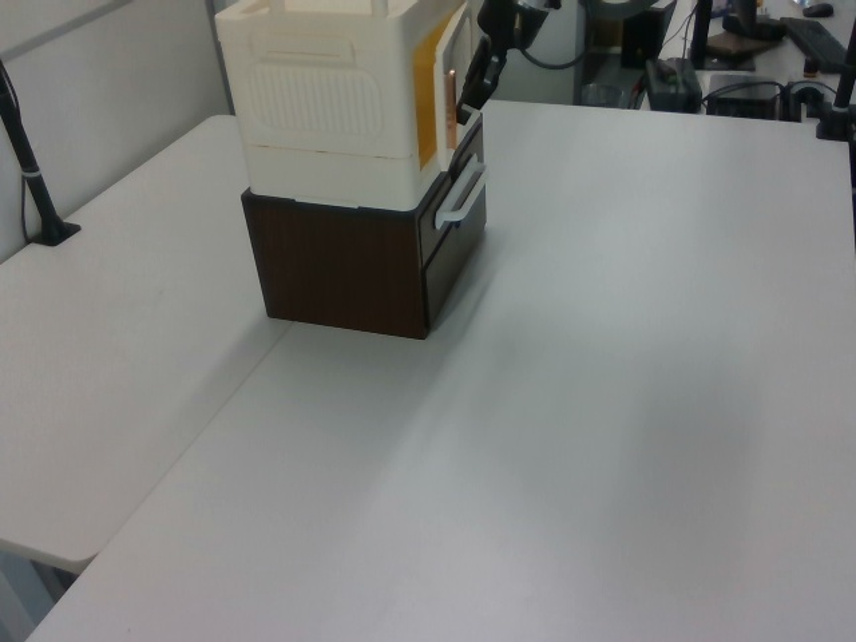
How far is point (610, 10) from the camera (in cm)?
83.1
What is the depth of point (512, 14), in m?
0.951
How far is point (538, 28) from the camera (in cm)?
97.5
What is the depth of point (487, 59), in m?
0.985
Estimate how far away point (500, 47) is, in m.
0.977
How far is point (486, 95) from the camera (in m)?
1.007
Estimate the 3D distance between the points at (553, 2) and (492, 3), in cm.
7.1
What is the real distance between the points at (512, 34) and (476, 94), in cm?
9.1
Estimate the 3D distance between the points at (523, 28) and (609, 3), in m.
0.158
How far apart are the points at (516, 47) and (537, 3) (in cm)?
6.0
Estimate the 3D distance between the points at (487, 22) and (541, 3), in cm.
6.9
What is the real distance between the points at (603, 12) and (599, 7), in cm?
1.0
